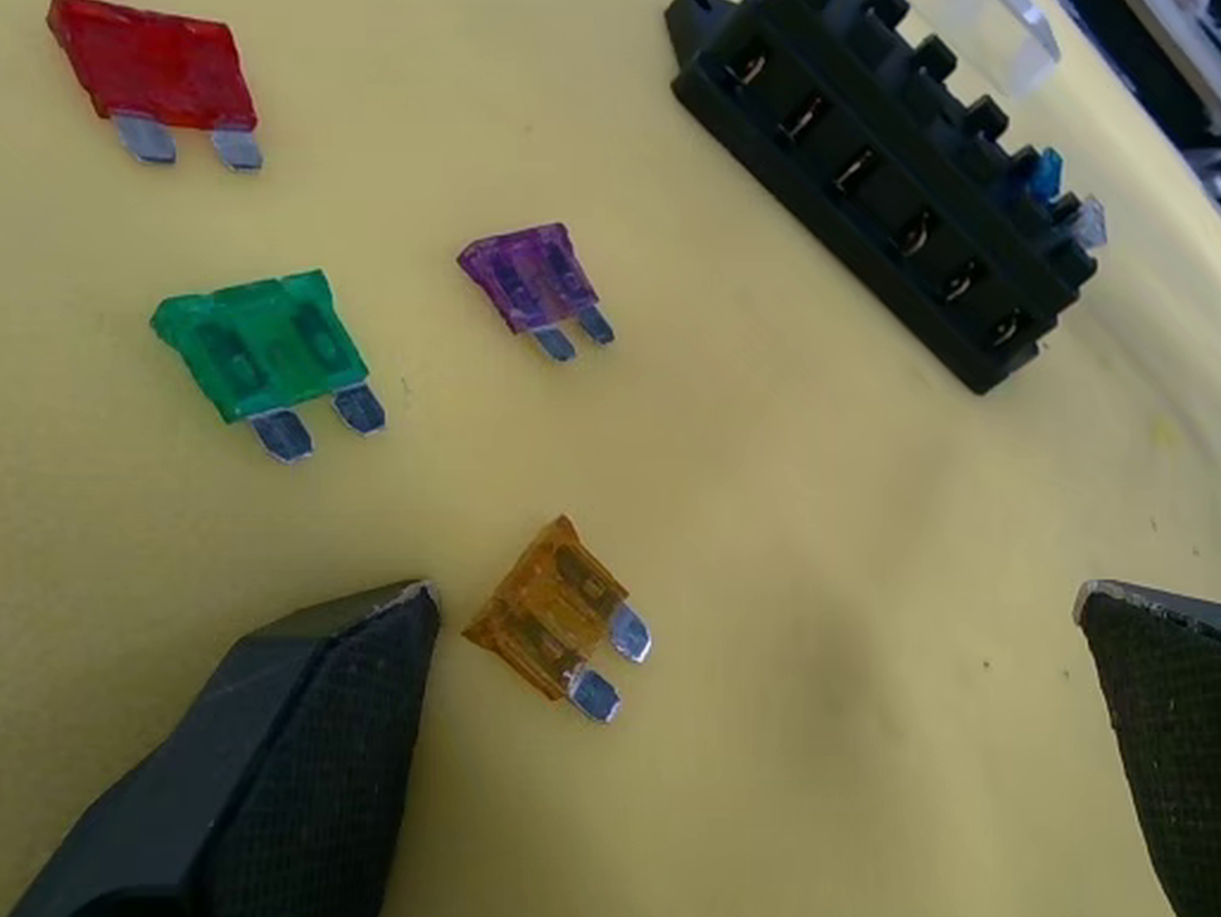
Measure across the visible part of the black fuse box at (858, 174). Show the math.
Physical size ~ 4.0 cm
Edge pixels: (807, 227), (947, 84)
Size in the image = sqrt((947 - 807)**2 + (227 - 84)**2) = 200 px
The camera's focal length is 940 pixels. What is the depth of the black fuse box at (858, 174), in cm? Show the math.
Distance = focal length * physical size / size in the image = 940 * 4.0 / 200 = 18.8 cm
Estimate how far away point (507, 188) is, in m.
0.140
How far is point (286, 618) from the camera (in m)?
0.086
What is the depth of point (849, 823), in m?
0.118
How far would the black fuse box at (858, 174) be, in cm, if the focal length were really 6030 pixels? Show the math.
Distance = focal length * physical size / size in the image = 6030 * 4.0 / 200 = 120.6 cm
